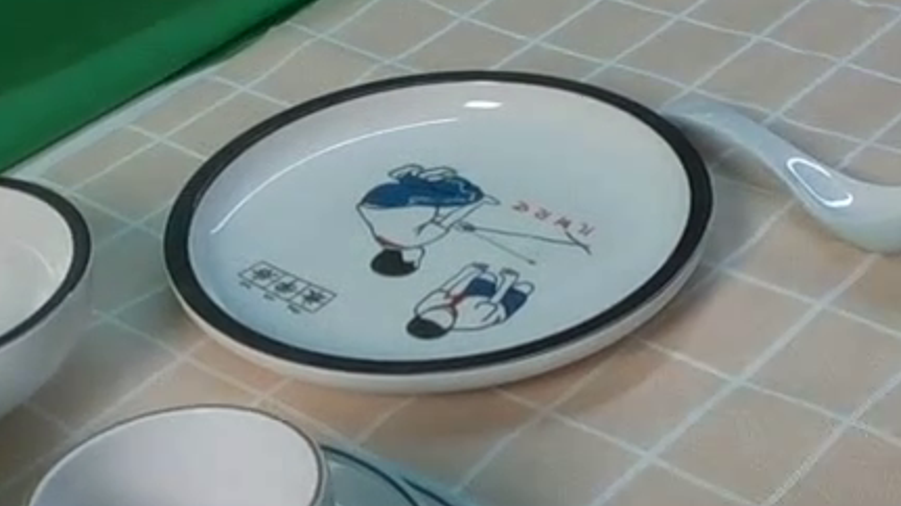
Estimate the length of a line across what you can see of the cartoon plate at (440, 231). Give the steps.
Actual span ≈ 18.6 cm
Opposite edges: (165, 244), (708, 220)
Span in the image = sqrt((708 - 165)^2 + (244 - 220)^2) = 544 px
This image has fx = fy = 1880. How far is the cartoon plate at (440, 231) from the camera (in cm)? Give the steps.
Distance = focal length * actual span / span in the image = 1880 * 18.6 / 544 = 64.3 cm
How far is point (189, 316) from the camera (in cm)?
65.0
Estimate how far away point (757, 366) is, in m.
0.601
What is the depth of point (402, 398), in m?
0.604
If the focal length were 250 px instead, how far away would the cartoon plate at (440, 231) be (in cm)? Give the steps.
Distance = focal length * actual span / span in the image = 250 * 18.6 / 544 = 8.5 cm
